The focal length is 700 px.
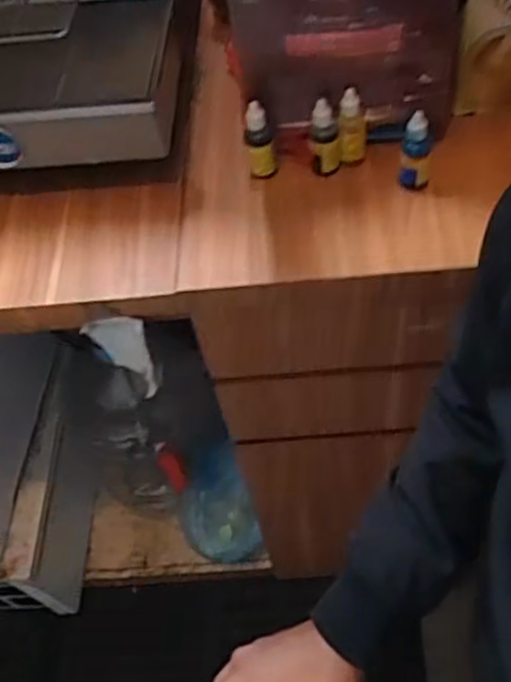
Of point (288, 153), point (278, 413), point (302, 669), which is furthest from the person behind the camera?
point (278, 413)

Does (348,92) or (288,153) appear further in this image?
(288,153)

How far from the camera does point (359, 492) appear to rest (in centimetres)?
104.4

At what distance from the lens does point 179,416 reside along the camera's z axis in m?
1.666

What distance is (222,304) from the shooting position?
0.673m

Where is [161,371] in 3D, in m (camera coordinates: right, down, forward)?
(-0.201, 0.065, 1.519)

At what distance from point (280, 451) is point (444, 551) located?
0.488 meters

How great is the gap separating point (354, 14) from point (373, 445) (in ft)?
1.833

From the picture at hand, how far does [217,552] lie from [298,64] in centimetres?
96.6

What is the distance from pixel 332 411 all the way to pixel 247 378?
13.5cm

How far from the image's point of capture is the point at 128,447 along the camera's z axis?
4.174 feet

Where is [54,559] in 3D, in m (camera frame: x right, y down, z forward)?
(-0.409, 0.447, 1.462)

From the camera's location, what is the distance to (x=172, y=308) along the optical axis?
0.681 m

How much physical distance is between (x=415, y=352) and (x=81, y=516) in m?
0.986

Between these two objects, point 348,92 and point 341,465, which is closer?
point 348,92

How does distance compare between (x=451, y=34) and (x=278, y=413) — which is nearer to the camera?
(x=451, y=34)

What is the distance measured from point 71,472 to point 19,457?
4.17 inches

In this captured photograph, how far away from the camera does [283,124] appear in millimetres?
723

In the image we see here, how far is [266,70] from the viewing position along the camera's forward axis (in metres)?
0.663

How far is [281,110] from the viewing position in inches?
27.75

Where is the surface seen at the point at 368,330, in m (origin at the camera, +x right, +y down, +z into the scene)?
(0.119, -0.012, 0.723)

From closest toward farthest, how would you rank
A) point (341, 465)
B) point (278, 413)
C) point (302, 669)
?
point (302, 669), point (278, 413), point (341, 465)

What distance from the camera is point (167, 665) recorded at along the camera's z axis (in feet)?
4.894
